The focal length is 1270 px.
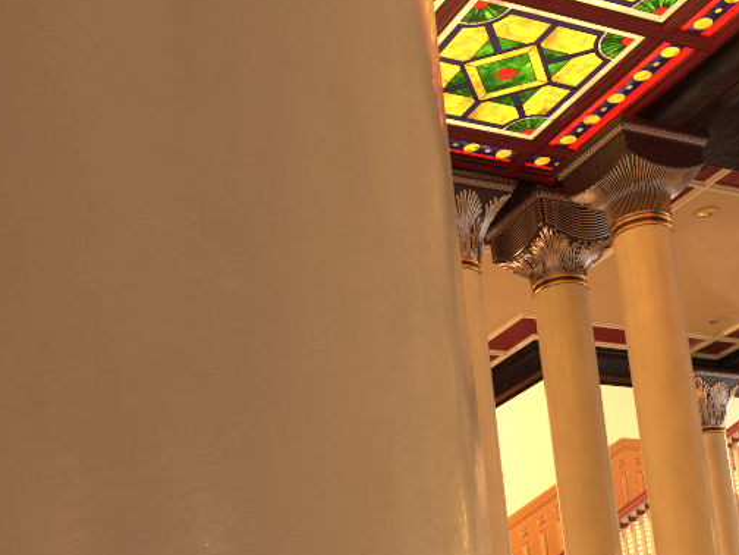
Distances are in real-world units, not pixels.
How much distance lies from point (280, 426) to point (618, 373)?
11.9m

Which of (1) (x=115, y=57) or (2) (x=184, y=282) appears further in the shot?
(1) (x=115, y=57)

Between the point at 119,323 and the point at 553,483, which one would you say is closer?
the point at 119,323

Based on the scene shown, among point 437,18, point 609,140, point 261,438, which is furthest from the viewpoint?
point 609,140

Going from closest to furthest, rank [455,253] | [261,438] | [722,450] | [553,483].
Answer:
1. [261,438]
2. [455,253]
3. [722,450]
4. [553,483]

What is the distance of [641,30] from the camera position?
7.39 meters

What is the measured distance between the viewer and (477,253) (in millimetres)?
8127

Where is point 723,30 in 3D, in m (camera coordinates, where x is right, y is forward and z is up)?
(1.95, 7.52, 1.34)

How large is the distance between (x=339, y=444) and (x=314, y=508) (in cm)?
3

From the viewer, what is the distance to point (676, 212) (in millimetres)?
9600

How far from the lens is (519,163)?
8581 mm

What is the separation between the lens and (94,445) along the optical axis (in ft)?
1.45

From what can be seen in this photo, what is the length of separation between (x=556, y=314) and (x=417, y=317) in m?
7.83

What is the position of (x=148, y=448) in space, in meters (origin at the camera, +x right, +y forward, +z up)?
(-0.08, 0.45, -0.06)

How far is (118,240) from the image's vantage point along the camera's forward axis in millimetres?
476

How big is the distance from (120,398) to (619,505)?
18.9 meters

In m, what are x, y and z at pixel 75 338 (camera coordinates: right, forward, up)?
(-0.10, 0.46, -0.02)

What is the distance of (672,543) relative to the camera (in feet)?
22.8

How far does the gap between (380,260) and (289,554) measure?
139 mm

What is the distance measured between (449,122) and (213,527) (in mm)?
7773

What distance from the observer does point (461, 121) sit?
8.13 meters

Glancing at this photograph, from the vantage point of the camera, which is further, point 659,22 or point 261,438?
point 659,22

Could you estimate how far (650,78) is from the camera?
792 cm
